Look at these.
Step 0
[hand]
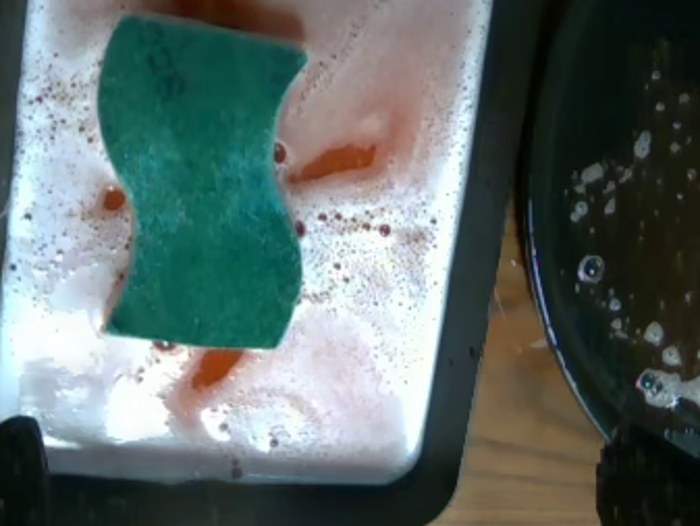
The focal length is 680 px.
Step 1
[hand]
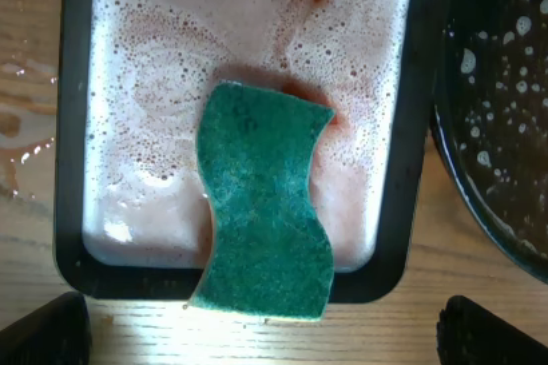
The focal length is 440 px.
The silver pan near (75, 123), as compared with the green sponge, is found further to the left in the image.
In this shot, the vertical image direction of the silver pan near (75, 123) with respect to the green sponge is up.
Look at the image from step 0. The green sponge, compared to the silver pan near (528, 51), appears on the left side in the image.
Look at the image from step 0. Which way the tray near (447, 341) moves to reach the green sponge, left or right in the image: left.
